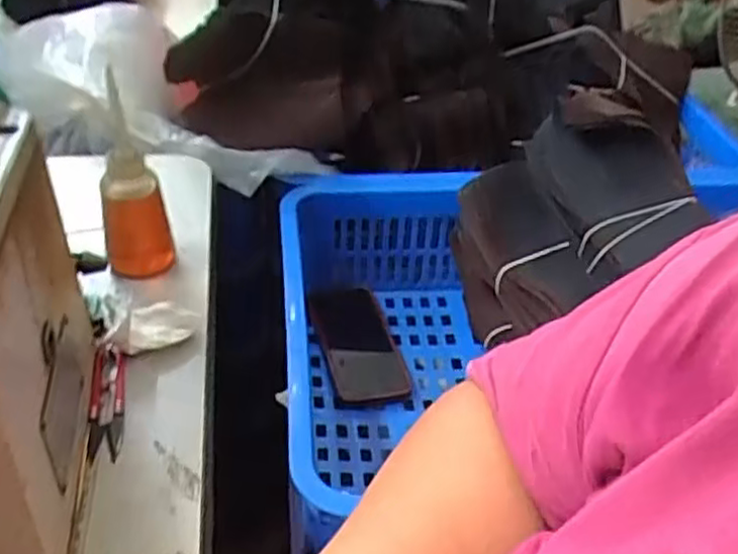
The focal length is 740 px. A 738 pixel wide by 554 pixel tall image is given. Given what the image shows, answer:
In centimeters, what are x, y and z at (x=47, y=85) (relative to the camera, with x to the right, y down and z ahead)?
(-36.3, -21.6, 83.5)

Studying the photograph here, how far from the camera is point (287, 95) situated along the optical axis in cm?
80.5

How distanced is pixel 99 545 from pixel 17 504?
89 mm

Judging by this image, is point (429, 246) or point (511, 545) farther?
point (429, 246)

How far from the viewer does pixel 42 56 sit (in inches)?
31.93

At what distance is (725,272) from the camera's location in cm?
24.6

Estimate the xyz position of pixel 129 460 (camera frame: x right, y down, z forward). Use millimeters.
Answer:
(-154, 118, 478)

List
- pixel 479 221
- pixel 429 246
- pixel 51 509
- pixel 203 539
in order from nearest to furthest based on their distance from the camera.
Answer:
pixel 51 509
pixel 203 539
pixel 479 221
pixel 429 246

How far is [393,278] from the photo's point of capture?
900 millimetres

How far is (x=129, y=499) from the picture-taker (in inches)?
17.85

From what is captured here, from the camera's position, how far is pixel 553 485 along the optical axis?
0.292m

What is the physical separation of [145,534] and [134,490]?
3.5 cm

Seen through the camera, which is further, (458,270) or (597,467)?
(458,270)

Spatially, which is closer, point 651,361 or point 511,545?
point 651,361

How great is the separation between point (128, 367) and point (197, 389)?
0.058 metres

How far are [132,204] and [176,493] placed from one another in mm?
235

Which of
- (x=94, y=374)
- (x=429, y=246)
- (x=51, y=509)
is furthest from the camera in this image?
(x=429, y=246)

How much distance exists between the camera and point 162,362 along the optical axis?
544 millimetres

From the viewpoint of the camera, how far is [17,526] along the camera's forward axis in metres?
0.357

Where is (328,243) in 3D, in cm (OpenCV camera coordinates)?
(-4.7, -3.9, 85.7)

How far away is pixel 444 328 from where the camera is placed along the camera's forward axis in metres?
0.859

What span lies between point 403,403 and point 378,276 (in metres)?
0.192

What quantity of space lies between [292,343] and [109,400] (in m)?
0.157
